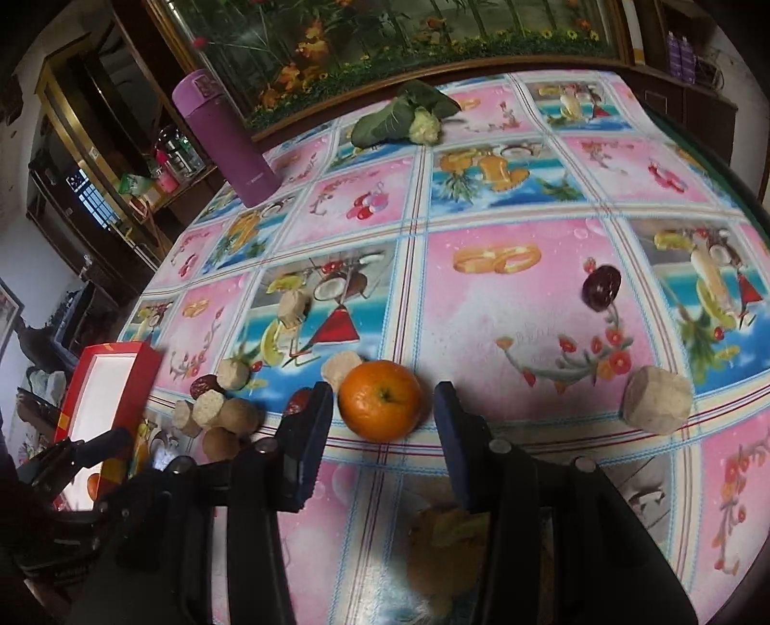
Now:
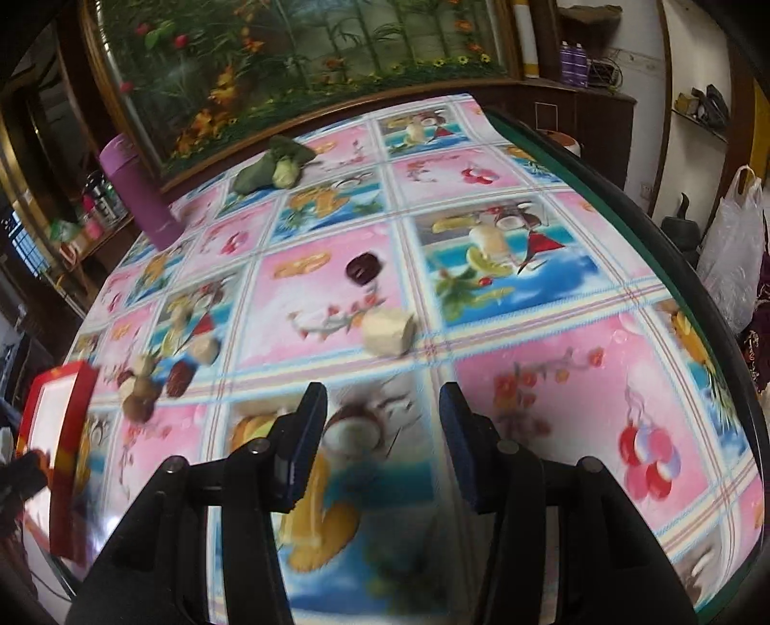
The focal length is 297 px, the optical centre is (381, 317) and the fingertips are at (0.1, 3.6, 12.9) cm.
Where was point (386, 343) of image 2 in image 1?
[667, 420]
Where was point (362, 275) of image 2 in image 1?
[610, 297]
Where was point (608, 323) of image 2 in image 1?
out of view
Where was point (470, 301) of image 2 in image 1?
[711, 359]
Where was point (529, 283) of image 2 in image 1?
[748, 343]
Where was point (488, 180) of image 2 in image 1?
[679, 187]
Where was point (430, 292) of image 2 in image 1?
[676, 338]
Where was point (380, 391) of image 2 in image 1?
[636, 477]
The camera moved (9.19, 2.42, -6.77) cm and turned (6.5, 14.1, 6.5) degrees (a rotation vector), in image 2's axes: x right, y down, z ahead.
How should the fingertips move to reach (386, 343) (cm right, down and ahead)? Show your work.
Match in image 1: (667, 420)
Lens distortion: too large to triangulate
Estimated depth ≈ 15.6 cm
Right of the camera = (x − centre x) × depth ÷ focal length = (386 − 381) × 15.6 ÷ 297 = 0.3 cm
Down from the camera = (y − centre y) × depth ÷ focal length = (343 − 317) × 15.6 ÷ 297 = 1.4 cm
Offset = (right, down, depth) − fingertips = (0.3, 1.4, 15.6) − (0.1, 3.6, 12.9) = (0.2, -2.2, 2.7) cm
Between the fingers? no
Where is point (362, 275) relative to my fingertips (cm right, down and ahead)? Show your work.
Match in image 1: (610, 297)
Lens distortion: too large to triangulate
Estimated depth ≈ 20.5 cm
Right of the camera = (x − centre x) × depth ÷ focal length = (362 − 381) × 20.5 ÷ 297 = -1.3 cm
Down from the camera = (y − centre y) × depth ÷ focal length = (275 − 317) × 20.5 ÷ 297 = -2.9 cm
Offset = (right, down, depth) − fingertips = (-1.3, -2.9, 20.5) − (0.1, 3.6, 12.9) = (-1.4, -6.5, 7.6) cm
Between the fingers? no
